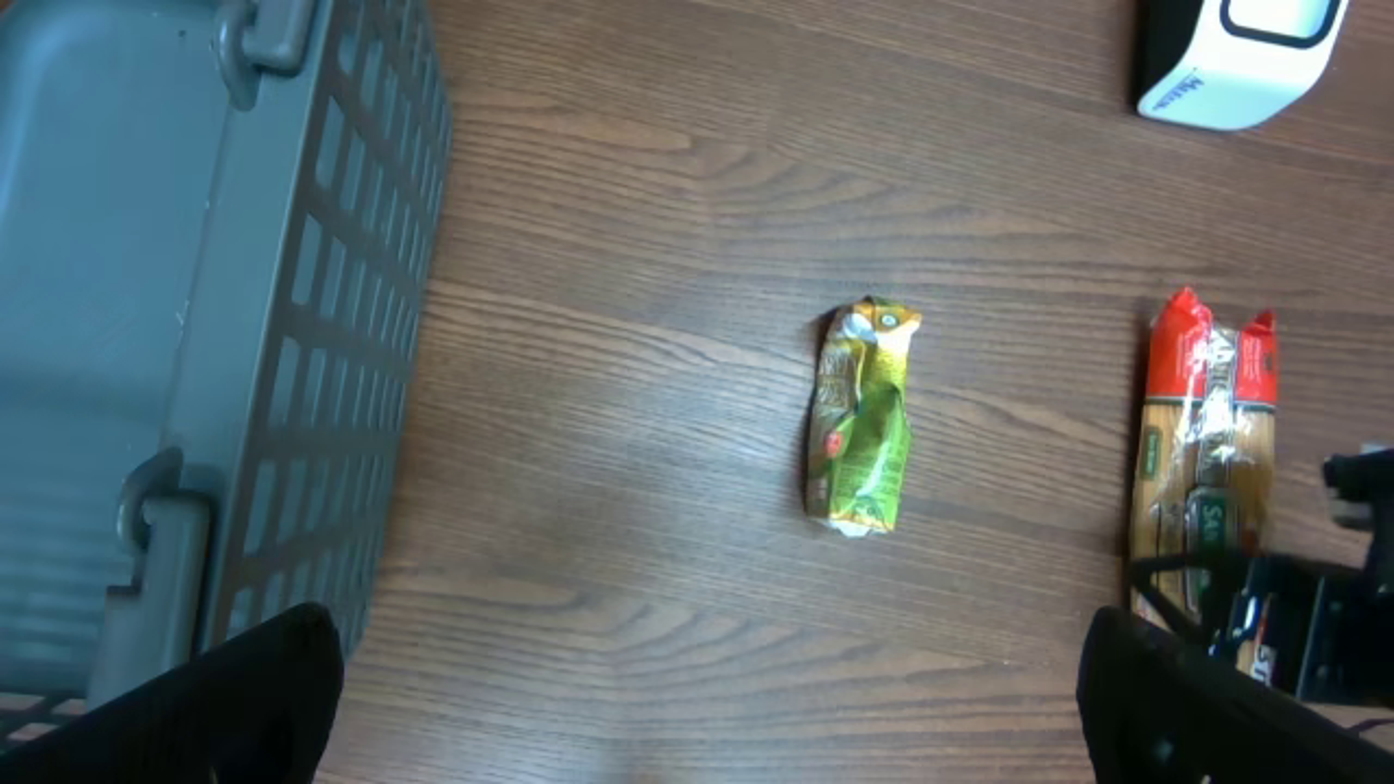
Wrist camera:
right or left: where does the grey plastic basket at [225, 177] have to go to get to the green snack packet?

Right

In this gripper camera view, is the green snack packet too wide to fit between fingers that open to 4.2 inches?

No

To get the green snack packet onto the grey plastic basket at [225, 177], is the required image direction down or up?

Up

